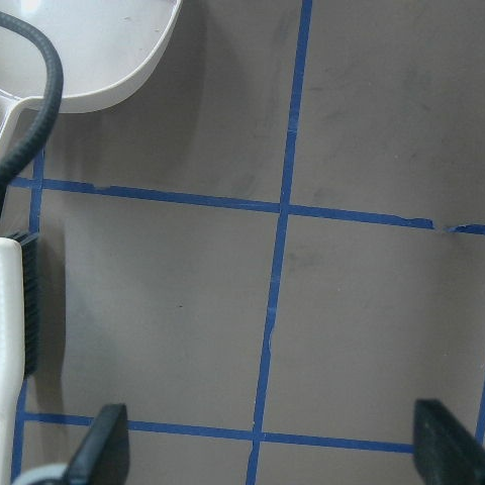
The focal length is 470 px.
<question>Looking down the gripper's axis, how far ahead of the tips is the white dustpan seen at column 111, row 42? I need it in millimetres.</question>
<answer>308 mm</answer>
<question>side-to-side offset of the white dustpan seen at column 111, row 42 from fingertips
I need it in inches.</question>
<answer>5.1 in left</answer>
